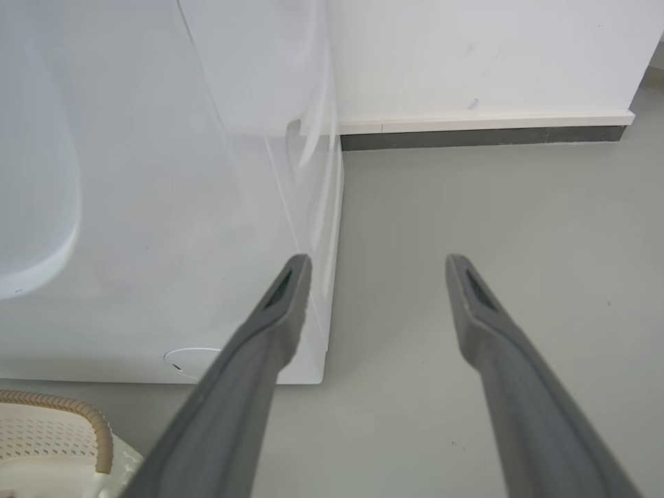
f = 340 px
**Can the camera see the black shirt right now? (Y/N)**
N.

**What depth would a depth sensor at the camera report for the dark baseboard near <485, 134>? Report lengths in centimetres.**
Approx. 76.5 cm.

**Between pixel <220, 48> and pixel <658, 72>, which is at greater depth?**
Pixel <658, 72>.

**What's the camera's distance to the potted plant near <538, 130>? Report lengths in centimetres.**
Not in view.

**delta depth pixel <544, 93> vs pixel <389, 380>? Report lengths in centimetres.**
Approx. 22.1 cm.

